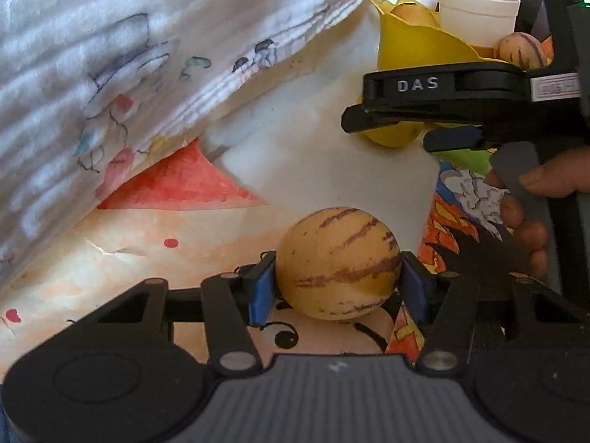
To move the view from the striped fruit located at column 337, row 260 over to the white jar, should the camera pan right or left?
right
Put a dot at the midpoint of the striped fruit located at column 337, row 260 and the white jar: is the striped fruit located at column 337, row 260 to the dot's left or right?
left
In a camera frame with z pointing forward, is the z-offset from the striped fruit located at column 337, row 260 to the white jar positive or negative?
positive
